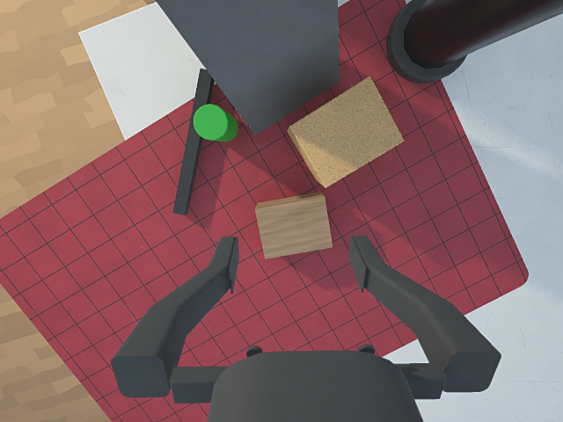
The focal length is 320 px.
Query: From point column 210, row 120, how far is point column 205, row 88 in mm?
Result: 77 millimetres
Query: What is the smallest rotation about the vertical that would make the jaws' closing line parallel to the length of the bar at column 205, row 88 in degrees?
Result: 76 degrees
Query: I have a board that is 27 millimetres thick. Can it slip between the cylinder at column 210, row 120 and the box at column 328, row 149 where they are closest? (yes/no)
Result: yes
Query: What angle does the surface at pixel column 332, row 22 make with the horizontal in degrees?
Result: 67 degrees
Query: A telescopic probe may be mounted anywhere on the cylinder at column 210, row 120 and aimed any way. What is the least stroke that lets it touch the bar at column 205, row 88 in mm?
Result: 6 millimetres
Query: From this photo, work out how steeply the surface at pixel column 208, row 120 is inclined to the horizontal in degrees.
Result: 0 degrees
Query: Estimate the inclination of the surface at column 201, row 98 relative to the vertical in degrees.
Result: 90 degrees
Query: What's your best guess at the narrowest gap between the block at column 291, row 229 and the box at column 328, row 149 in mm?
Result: 16 millimetres
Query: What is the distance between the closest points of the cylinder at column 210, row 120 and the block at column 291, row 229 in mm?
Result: 83 millimetres
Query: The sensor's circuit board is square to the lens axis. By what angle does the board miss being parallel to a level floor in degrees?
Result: 11 degrees
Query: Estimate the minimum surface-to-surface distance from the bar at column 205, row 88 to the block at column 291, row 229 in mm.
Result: 82 millimetres
